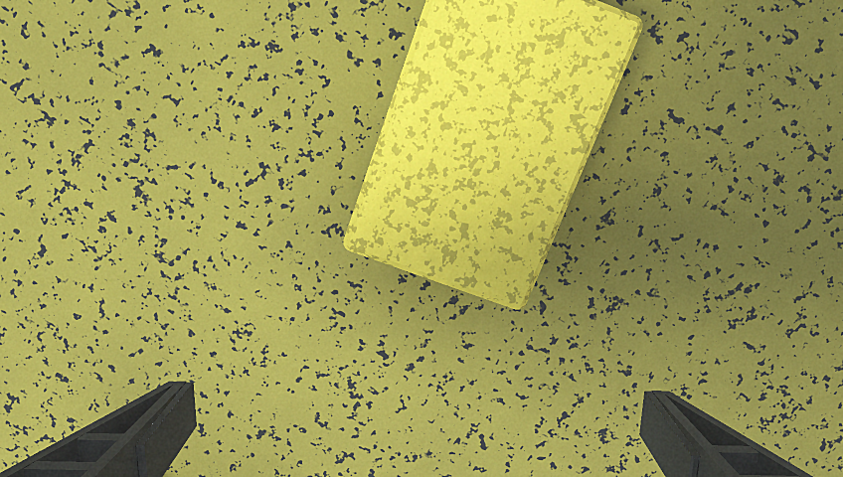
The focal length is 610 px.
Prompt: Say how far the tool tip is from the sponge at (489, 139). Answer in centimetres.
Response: 8.5

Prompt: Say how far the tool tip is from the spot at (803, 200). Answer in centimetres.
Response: 17.2

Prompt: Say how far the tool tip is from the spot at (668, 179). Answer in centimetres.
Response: 13.8

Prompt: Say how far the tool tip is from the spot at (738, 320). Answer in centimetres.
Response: 15.7

